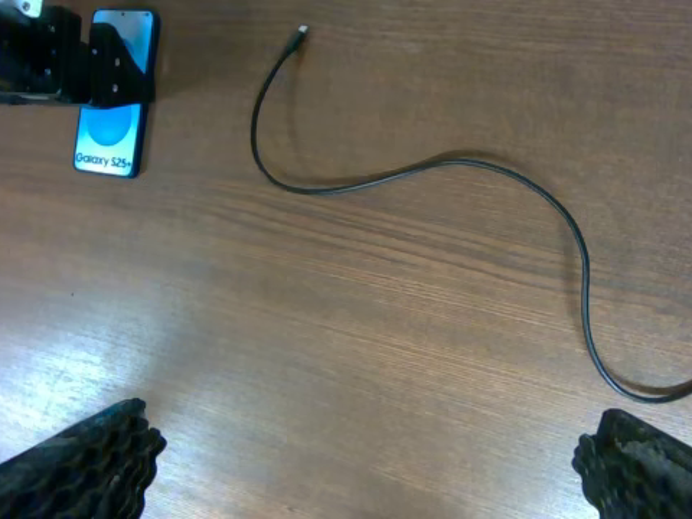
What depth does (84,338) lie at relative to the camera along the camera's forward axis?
48.1cm

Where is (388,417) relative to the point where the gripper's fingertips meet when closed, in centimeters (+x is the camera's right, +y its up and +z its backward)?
(2.9, -9.4, -28.5)

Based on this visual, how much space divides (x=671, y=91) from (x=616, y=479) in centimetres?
33.5

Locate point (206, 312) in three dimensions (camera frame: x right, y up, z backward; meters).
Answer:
(-0.126, -0.048, -0.435)

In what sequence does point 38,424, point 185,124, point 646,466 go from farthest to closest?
point 38,424, point 185,124, point 646,466

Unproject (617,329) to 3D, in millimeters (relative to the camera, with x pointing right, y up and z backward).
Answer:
(197, -51, -325)

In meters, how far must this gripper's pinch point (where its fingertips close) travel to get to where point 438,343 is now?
0.282

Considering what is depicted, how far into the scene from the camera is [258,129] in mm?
420

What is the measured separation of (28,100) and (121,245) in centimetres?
14.4

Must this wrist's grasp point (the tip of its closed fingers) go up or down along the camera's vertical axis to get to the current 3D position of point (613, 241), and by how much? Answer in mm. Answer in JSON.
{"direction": "up", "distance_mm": 48}

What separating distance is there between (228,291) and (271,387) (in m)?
0.093

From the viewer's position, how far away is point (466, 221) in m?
0.361

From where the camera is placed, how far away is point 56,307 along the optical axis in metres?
0.492

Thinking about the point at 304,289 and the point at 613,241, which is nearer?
the point at 613,241

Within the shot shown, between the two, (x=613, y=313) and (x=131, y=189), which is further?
(x=131, y=189)

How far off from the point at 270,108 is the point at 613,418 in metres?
0.387

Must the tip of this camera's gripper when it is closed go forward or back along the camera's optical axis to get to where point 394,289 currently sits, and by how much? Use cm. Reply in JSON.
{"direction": "forward", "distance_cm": 28.4}

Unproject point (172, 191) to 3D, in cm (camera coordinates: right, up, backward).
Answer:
(-16.2, 6.4, -44.9)

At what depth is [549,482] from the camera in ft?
1.112

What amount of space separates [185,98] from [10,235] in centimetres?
24.9

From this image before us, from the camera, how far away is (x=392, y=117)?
38.1 centimetres

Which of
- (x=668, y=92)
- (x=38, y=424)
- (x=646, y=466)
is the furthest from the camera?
(x=38, y=424)

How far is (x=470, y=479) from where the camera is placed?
358mm

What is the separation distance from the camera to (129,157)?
0.454 meters

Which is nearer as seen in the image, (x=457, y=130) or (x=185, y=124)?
(x=457, y=130)

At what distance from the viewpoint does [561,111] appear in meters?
0.339

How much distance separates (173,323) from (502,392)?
0.980 feet
